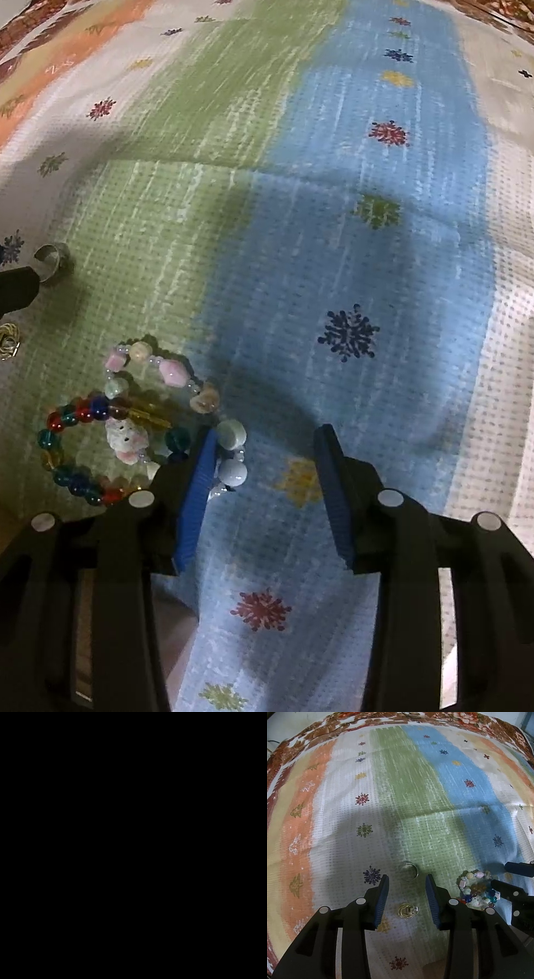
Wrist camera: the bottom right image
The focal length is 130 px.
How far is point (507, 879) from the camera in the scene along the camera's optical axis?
0.134m

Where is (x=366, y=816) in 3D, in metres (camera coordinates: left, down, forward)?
(0.048, -0.041, 0.168)

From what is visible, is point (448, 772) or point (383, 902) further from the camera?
point (448, 772)

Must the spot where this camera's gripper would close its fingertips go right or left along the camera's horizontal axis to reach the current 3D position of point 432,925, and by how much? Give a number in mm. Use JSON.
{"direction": "right", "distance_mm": 30}

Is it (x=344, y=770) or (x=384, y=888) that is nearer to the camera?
(x=384, y=888)

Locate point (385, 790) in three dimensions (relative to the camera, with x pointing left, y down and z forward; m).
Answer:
(0.025, -0.086, 0.183)

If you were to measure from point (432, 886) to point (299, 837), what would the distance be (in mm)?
209

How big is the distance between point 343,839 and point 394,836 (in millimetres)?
68

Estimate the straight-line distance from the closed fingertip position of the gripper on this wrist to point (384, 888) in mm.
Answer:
35

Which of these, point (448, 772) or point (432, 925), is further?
point (448, 772)

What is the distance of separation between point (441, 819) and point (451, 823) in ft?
0.051

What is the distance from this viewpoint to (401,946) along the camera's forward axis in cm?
11.2

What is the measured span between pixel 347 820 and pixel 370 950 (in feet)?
0.569

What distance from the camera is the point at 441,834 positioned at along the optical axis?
15.8cm

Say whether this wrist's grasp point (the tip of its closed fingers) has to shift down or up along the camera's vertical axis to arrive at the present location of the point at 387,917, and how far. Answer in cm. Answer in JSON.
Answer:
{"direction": "down", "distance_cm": 4.5}

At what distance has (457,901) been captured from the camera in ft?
0.236

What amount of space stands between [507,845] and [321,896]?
283 mm

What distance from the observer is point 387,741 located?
0.247 m

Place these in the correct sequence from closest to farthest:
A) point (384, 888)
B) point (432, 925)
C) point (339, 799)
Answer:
point (384, 888), point (432, 925), point (339, 799)

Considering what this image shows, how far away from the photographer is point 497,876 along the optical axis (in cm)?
13.7

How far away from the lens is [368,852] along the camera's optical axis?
0.494 feet

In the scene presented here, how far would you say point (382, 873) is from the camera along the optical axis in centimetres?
14.3

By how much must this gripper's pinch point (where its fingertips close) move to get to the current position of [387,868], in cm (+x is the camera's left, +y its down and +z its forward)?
(2.2, -1.1, 1.5)

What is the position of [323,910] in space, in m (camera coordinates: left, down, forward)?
(0.052, 0.043, 0.065)

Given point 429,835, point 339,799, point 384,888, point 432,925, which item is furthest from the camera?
point 339,799

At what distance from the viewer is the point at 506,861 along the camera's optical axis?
14.3 cm
